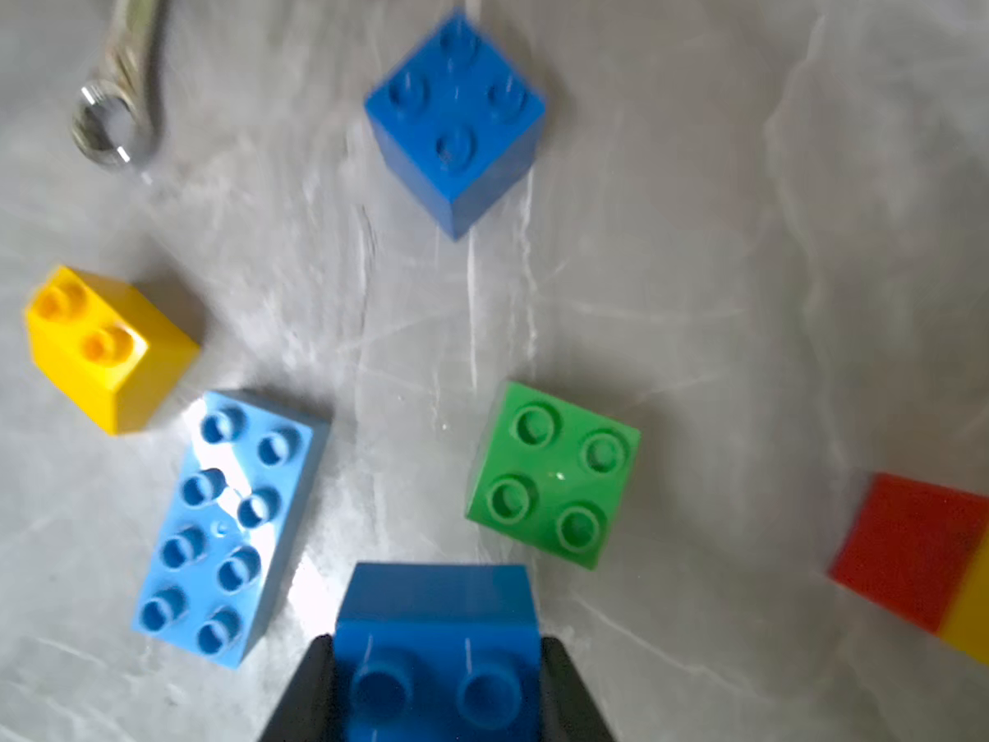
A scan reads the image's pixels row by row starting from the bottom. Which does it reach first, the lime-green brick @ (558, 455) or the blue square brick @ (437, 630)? the blue square brick
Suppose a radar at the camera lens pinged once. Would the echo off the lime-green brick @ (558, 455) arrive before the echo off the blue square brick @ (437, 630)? no
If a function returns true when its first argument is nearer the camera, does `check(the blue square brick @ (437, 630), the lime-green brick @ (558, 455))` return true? yes
